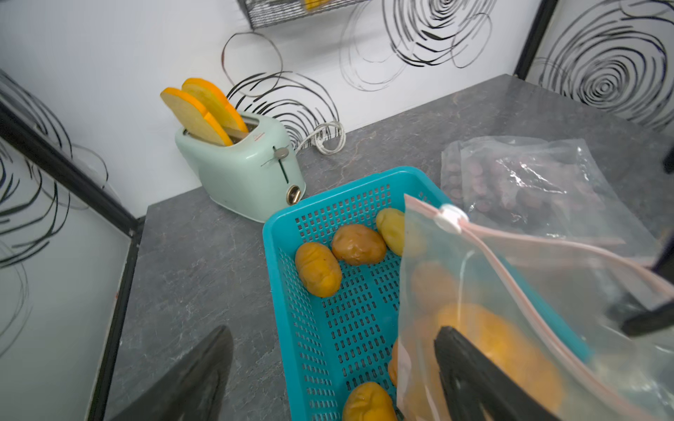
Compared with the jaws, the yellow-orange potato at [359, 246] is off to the right.
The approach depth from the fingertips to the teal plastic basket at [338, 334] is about 17 centimeters.
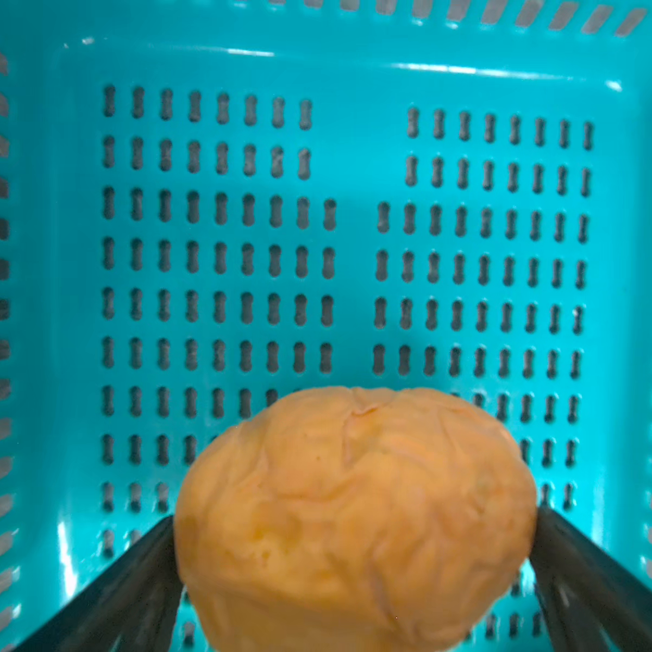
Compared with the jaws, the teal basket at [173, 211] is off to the left.
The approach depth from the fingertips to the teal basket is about 6 centimeters.
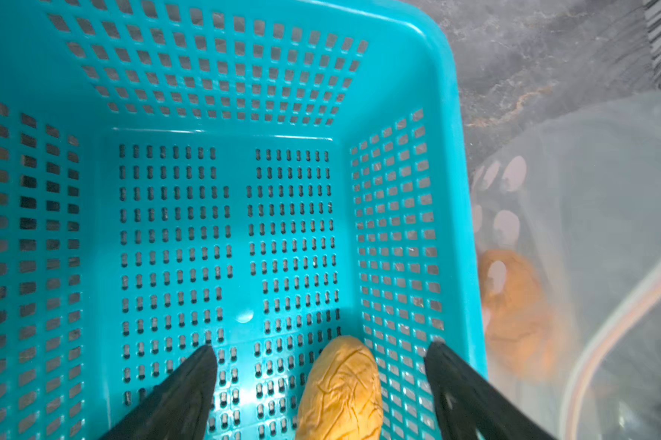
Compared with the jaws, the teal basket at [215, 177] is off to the left.
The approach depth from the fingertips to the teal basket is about 14 centimeters.
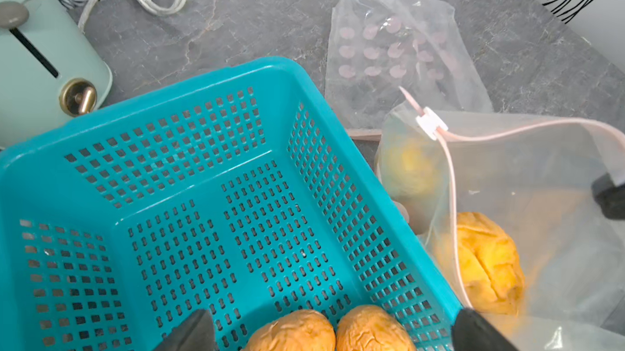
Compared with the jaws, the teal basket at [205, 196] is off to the left.
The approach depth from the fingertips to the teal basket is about 22 centimeters.
